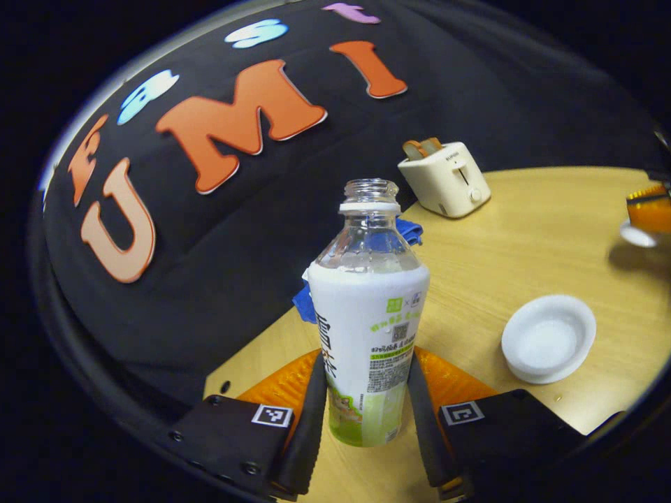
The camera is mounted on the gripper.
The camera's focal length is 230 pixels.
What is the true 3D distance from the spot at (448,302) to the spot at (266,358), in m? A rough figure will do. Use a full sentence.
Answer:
Taking depth into account, the spot at (448,302) and the spot at (266,358) are 0.43 m apart.
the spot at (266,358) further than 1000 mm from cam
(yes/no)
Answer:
No
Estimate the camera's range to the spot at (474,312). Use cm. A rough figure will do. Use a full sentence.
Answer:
The estimated depth of the spot at (474,312) from the camera is 24 cm.
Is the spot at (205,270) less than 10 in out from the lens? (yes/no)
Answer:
No
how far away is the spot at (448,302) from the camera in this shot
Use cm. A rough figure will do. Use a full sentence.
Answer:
The range from the camera to the spot at (448,302) is 29 cm.
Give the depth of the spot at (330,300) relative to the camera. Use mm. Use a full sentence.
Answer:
The spot at (330,300) sits 101 mm from the camera.
